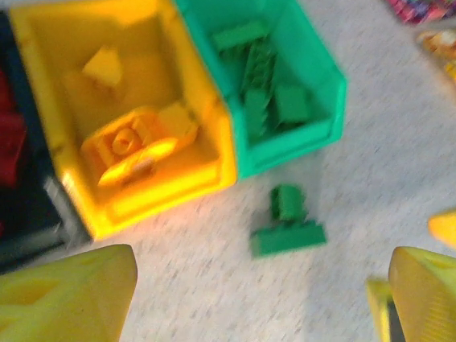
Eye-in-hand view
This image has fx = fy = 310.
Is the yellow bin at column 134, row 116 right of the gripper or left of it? I'm going with left.
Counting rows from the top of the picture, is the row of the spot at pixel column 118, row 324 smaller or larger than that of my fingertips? The row number is larger for the spot at pixel column 118, row 324.
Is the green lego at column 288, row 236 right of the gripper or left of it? I'm going with right.
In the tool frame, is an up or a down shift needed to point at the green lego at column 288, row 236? Move the gripper down.
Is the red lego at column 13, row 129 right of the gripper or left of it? I'm going with left.
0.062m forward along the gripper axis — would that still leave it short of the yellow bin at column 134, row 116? Yep.
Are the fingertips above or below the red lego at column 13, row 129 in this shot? The fingertips appear below the red lego at column 13, row 129 in the shot.
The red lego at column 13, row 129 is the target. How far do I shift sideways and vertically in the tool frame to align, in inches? Go 8.0in to the left and 1.1in down.
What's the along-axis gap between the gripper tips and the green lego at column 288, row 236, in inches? Close to 5.5in.
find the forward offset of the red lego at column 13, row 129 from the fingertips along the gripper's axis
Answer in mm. 159mm or so.
